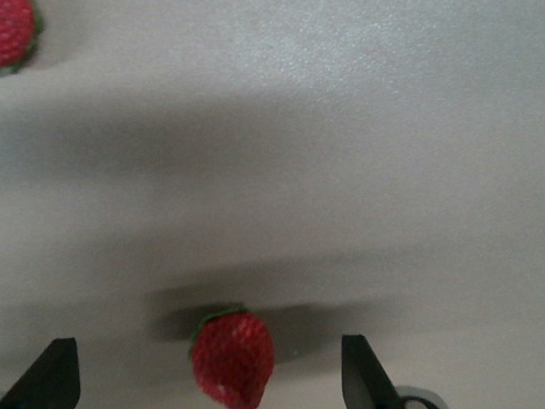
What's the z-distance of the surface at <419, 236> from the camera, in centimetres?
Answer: 17cm
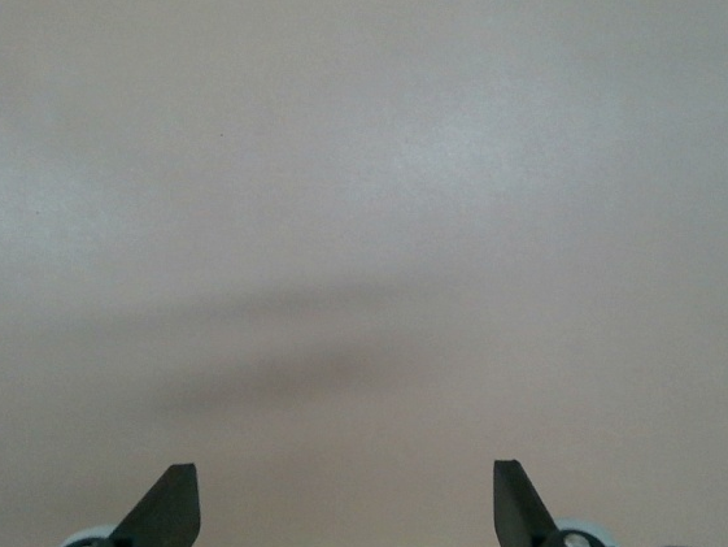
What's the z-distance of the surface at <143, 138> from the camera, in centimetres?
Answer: 61cm
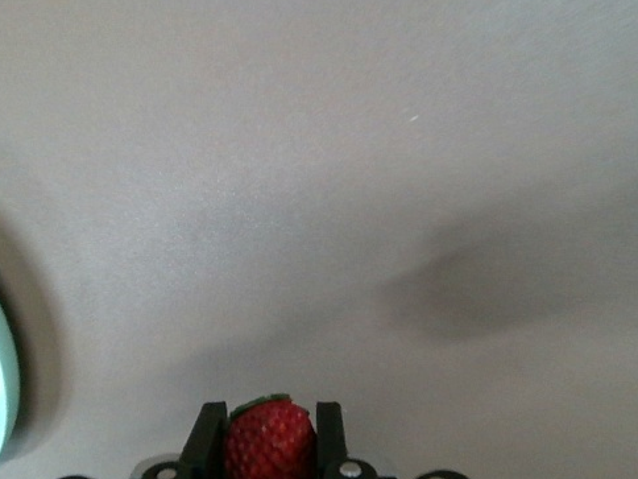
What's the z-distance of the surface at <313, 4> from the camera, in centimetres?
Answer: 19cm
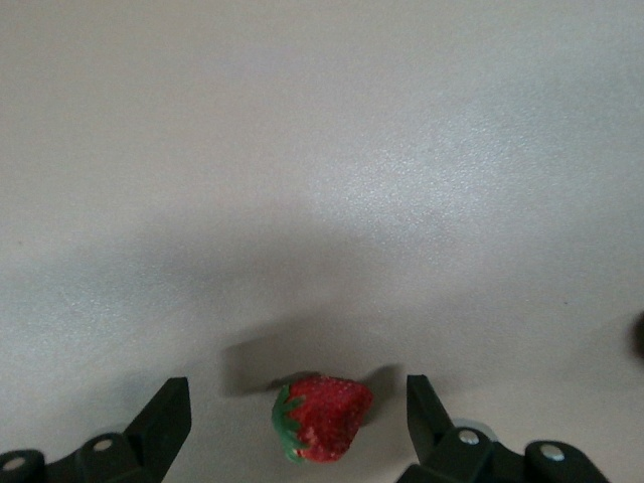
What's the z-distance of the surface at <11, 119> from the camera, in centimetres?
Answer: 16cm
